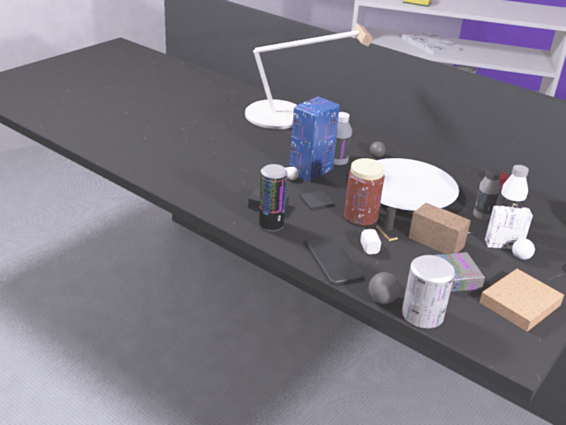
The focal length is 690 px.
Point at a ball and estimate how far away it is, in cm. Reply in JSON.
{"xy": [523, 248], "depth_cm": 137.5}
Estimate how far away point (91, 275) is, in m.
2.656
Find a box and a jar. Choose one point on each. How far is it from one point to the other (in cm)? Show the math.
Box: at (464, 272), depth ≈ 130.5 cm
Jar: at (364, 192), depth ≈ 142.0 cm
Gap in the image plane ≈ 23.3 cm
Depth gap = 142.0 - 130.5 = 11.5 cm
Total distance = √(gap in the image plane² + depth gap²) = √(23.3² + 11.5²) = 26.0 cm
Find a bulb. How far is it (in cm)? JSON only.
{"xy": [292, 173], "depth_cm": 159.8}
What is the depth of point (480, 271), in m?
1.310
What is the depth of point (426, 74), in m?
1.948
